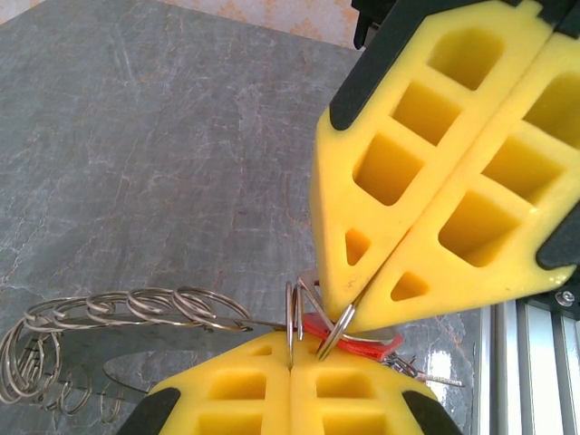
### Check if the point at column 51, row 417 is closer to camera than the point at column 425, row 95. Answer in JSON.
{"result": false}

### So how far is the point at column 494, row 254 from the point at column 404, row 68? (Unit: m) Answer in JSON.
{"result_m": 0.037}

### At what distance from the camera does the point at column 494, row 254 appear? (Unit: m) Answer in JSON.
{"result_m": 0.061}

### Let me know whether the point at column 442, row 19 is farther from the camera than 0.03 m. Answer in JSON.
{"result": true}

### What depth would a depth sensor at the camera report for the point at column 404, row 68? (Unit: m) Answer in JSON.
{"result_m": 0.064}

